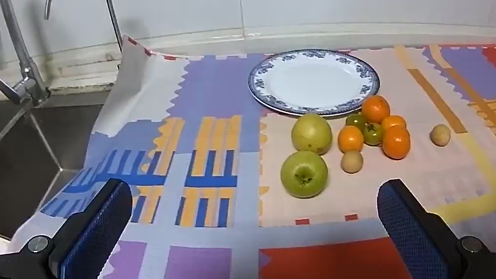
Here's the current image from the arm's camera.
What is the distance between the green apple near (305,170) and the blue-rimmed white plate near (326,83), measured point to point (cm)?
23.7
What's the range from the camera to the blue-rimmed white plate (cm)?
49.3
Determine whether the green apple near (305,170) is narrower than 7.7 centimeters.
yes
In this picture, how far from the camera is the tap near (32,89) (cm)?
54.6
